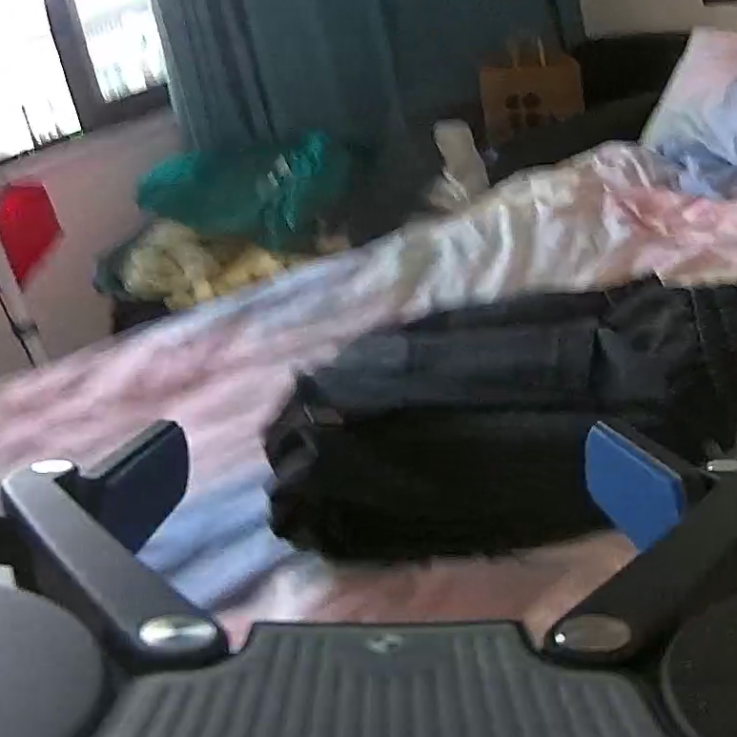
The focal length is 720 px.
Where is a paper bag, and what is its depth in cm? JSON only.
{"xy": [538, 85], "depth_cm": 181.1}
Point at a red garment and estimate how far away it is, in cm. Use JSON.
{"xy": [30, 227], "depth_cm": 152.6}
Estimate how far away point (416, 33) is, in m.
1.97
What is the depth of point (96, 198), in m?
1.95
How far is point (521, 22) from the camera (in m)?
2.05
